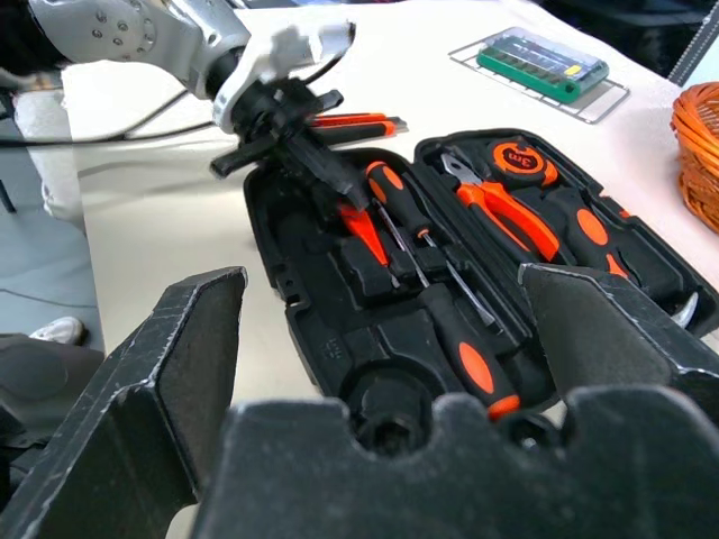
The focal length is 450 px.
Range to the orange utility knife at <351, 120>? 0.427 m.
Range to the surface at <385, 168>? 0.357 m.
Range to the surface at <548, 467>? 0.043 m.
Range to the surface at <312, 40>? 0.267 m.
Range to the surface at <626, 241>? 0.337 m.
